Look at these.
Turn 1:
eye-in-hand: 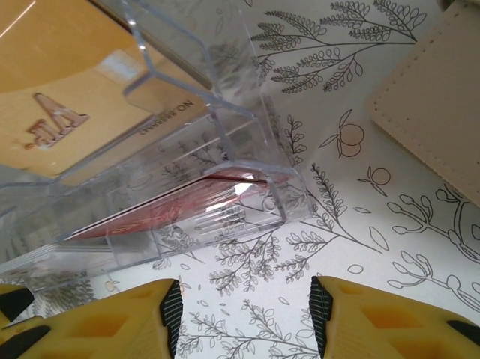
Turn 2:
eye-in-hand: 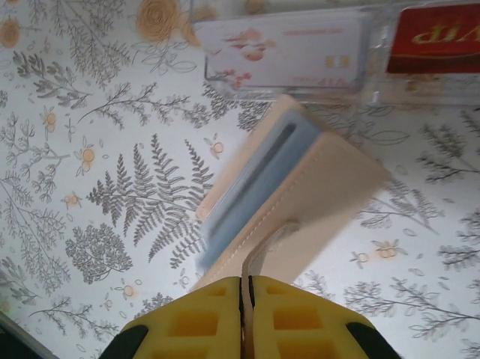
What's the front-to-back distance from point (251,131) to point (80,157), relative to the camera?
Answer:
Roughly 0.056m
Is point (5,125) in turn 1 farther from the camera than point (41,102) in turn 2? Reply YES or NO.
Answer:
NO
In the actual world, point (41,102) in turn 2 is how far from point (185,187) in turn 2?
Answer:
Roughly 0.176m
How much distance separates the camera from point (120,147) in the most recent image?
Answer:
Roughly 0.243m
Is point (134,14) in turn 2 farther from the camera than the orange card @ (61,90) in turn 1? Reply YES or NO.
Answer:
YES
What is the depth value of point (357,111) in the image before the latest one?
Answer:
Roughly 0.117m
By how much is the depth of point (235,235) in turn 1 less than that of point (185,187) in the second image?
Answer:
0.070m
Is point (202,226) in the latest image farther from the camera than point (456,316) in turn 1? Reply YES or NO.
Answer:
YES
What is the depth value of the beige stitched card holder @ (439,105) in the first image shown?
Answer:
Roughly 0.100m
